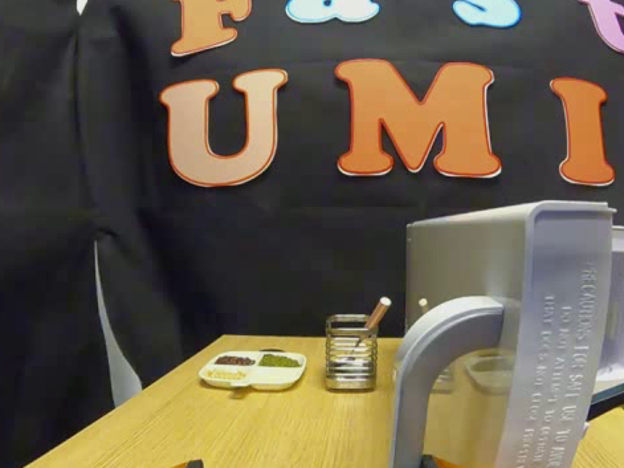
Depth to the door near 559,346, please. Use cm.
11.5 cm
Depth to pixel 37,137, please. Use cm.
83.8 cm
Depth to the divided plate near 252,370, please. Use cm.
64.1 cm
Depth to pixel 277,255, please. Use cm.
99.7 cm
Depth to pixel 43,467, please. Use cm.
30.4 cm
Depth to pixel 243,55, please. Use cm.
98.2 cm
